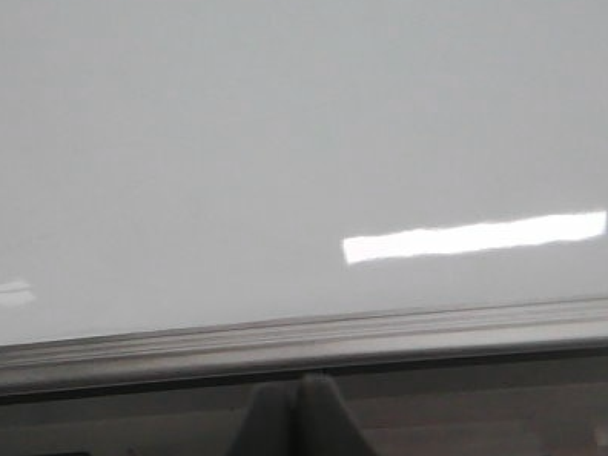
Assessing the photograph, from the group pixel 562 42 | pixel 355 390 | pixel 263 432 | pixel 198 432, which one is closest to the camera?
pixel 263 432

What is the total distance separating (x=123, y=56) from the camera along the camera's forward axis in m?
0.331

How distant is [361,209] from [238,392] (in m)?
0.096

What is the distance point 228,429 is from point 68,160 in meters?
0.146

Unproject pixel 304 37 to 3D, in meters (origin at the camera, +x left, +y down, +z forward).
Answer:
(0.000, -0.081, 0.319)

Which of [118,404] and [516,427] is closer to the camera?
[118,404]

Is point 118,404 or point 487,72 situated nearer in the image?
point 487,72

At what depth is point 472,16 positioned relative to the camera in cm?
30.8

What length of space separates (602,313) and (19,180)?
0.828 feet

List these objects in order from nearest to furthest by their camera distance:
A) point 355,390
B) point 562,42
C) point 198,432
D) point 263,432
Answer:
point 263,432, point 562,42, point 355,390, point 198,432

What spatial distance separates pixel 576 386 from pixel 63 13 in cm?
27.7

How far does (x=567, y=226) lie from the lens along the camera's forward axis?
11.76 inches

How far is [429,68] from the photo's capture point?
0.310m

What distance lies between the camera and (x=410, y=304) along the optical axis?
0.307m

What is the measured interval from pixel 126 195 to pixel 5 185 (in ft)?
0.187

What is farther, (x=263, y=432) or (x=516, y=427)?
(x=516, y=427)

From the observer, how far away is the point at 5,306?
333mm

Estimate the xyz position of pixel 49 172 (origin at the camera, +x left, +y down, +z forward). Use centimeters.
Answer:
(11.3, -2.4, 33.3)

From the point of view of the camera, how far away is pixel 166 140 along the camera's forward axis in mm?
326

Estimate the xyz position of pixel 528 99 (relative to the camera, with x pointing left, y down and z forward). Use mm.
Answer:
(-90, -52, 303)

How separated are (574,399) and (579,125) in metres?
0.123

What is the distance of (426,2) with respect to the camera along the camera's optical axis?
1.021ft

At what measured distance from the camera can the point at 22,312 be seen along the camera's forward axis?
0.332m
